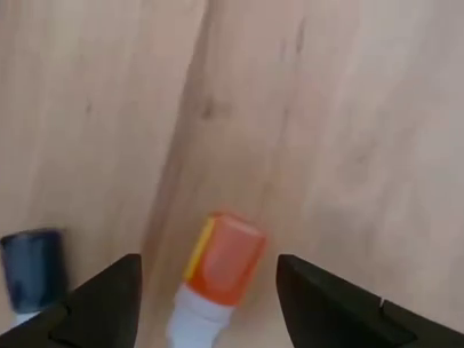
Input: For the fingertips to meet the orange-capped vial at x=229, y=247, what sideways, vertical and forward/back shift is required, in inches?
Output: right 0.2 in, up 0.3 in, back 0.0 in
